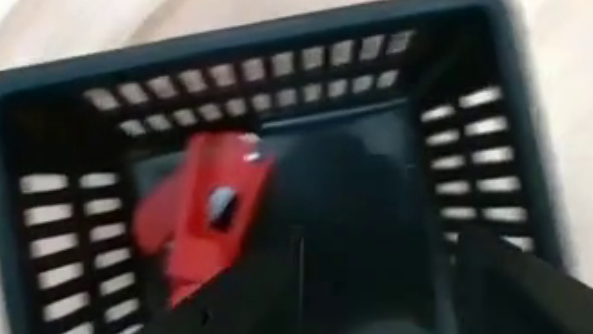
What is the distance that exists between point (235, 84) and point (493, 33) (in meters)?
0.058

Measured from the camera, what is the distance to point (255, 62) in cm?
13.3

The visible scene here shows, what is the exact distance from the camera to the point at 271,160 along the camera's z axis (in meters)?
0.168

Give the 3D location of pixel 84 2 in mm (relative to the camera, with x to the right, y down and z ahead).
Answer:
(-60, -47, 169)

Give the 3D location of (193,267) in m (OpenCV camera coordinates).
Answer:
(-0.025, 0.024, 0.144)

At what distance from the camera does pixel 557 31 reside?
173 mm

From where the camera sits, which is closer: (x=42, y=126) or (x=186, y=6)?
(x=42, y=126)

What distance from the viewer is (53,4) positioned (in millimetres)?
169

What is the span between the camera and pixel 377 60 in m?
0.138

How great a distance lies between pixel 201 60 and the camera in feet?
0.390

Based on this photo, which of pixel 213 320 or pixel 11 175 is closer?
pixel 213 320

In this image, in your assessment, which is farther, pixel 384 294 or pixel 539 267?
pixel 384 294

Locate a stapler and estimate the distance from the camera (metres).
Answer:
(206, 220), 0.150 metres

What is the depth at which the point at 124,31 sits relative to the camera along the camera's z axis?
169 millimetres

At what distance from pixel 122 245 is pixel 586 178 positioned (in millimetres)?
134

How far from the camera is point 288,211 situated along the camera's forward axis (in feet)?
0.553

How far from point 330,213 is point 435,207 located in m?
0.030

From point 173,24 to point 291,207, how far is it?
6.3 cm
